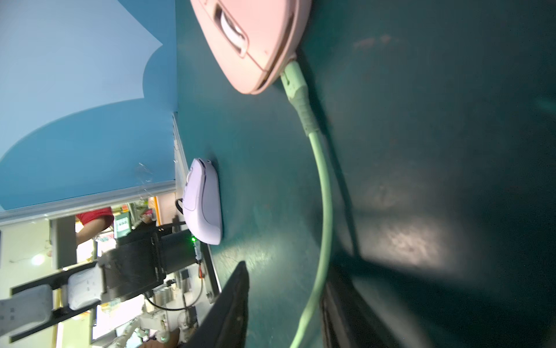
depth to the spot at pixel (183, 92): 35.6 centimeters
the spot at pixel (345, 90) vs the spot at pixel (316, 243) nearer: The spot at pixel (345, 90)
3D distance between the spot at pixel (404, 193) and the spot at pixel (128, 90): 54.3 centimeters
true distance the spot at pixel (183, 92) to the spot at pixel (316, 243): 35.9 centimeters
